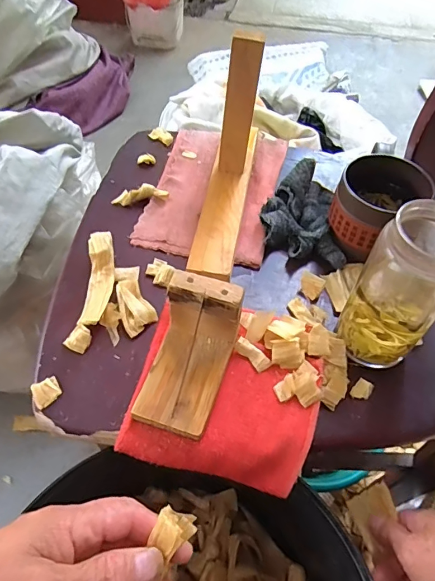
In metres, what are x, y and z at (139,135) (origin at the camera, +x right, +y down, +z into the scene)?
(-0.109, -0.215, 0.604)

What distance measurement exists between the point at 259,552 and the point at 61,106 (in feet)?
4.268

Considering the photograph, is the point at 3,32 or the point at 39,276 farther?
the point at 3,32

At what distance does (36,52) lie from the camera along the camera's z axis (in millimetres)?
1284

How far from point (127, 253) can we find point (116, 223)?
4.9 centimetres

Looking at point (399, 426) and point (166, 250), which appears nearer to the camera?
point (399, 426)

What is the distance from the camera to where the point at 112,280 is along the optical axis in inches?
17.55

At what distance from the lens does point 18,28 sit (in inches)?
48.63

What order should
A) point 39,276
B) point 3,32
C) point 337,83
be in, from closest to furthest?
point 39,276 → point 337,83 → point 3,32

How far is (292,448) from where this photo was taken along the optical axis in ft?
1.171

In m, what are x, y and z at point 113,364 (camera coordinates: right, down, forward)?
(-0.095, 0.068, 0.398)

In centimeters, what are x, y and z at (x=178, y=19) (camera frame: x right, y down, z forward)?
(-15.1, -105.6, 169.3)

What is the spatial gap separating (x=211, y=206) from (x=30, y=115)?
35.2 centimetres

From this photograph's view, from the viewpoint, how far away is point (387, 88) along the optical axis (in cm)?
156.5

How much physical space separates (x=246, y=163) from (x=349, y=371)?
0.942 ft

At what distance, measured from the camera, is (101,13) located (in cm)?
184.3

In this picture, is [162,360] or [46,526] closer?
[46,526]

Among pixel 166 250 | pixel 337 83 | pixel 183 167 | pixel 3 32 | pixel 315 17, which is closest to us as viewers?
pixel 166 250

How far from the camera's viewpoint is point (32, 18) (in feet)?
4.135

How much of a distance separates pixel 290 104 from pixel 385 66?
1096 mm

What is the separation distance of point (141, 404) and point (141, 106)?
1.326 metres

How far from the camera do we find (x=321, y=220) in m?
0.493

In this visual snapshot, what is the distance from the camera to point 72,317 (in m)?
0.421
